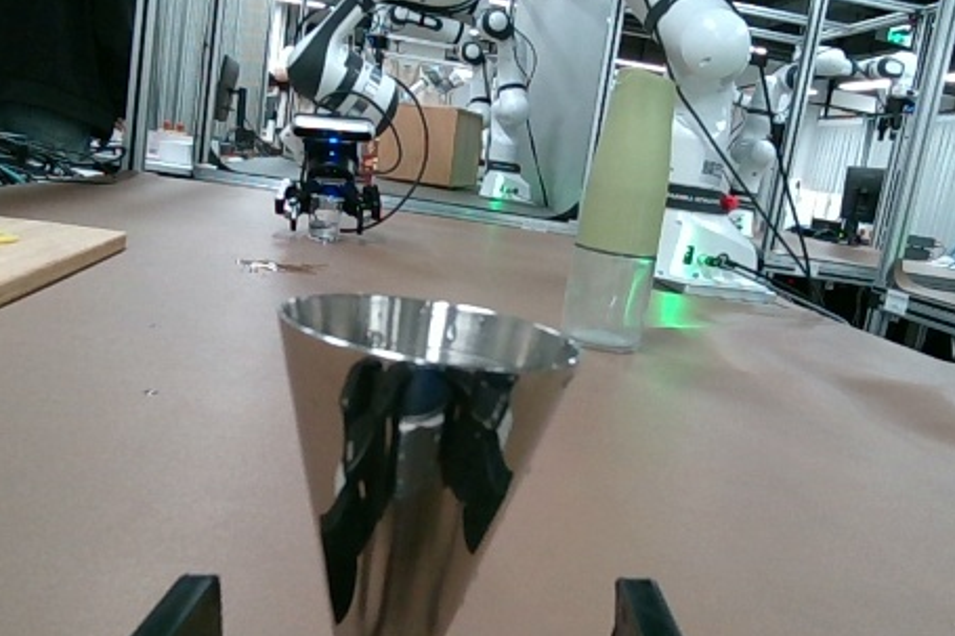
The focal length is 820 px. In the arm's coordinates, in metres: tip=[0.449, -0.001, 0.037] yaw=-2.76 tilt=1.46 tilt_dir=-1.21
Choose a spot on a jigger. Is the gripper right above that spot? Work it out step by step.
Jigger: at (418, 519)
Where the gripper would land: (419, 603)
Gap right in the picture ≈ -0.002 m
Gap up in the picture ≈ -0.043 m (measured in the arm's xy plane; from this camera angle, the point appears above the landing spot)
Picture right, in the arm's axes = (cos(yaw), sin(yaw)) = (cos(-2.76), sin(-2.76)) = (-0.928, -0.372)
Picture up, in the arm's axes = (-sin(yaw), cos(yaw)) = (0.372, -0.928)
Move = gap right × picture right + gap up × picture up = -0.002 × (-0.928, -0.372) + (-0.043) × (0.372, -0.928) = (-0.014, 0.041) m
Goal = tip + move = (0.449, -0.001) + (-0.014, 0.041) = (0.435, 0.040) m
Distance to move = √((-0.014)² + 0.041²) = 0.043 m
Lined up (within 0.02 m)? 0.043 ≥ 0.02, so no
